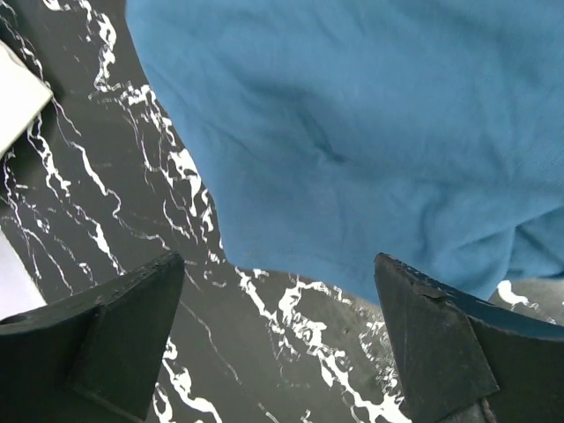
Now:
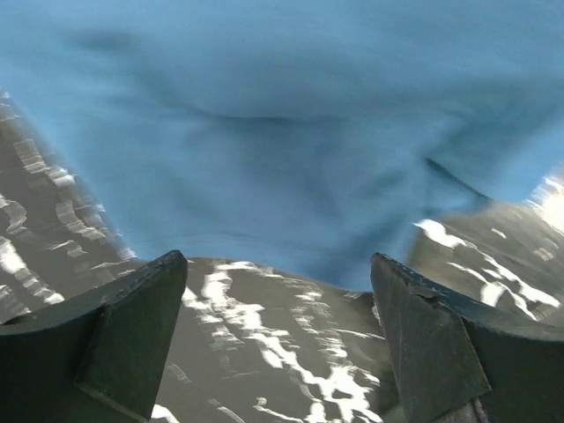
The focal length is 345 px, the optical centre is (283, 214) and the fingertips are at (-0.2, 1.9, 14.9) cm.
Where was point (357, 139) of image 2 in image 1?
[465, 204]
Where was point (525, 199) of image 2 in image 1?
out of view
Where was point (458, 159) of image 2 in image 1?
[549, 234]
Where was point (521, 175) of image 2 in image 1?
out of view
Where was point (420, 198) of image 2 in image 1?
[510, 259]
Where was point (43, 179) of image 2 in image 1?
[159, 176]
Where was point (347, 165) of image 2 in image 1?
[453, 222]
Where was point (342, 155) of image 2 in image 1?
[451, 214]
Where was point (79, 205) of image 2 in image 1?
[190, 206]
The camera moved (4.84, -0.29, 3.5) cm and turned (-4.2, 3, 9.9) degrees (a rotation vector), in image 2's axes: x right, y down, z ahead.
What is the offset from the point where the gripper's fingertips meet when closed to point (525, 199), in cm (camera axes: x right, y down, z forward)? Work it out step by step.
In image 1: out of view, so can't triangulate
Depth ≈ 14.5 cm
Right of the camera = (x - centre x) · depth / focal length = (525 - 283) · 14.5 / 345 = 10.2 cm
Down from the camera = (y - centre y) · depth / focal length = (199 - 214) · 14.5 / 345 = -0.6 cm
From the fingertips = (right, down, depth) - fingertips = (10.2, -0.6, 14.5) - (-0.2, 1.9, 14.9) = (10.4, -2.5, -0.4) cm
If I closed now, would that point be between the fingertips? no
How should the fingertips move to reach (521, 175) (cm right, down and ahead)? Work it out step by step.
In image 1: out of view, so can't triangulate
Depth ≈ 14.2 cm
Right of the camera = (x - centre x) · depth / focal length = (521 - 283) · 14.2 / 345 = 9.8 cm
Down from the camera = (y - centre y) · depth / focal length = (175 - 214) · 14.2 / 345 = -1.6 cm
From the fingertips = (right, down, depth) - fingertips = (9.8, -1.6, 14.2) - (-0.2, 1.9, 14.9) = (10.0, -3.5, -0.7) cm
If I closed now, would that point be between the fingertips? no
